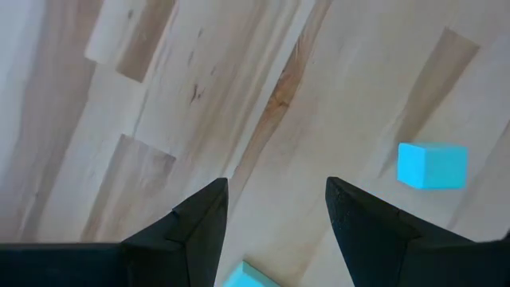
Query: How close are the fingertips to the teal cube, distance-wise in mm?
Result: 123 millimeters
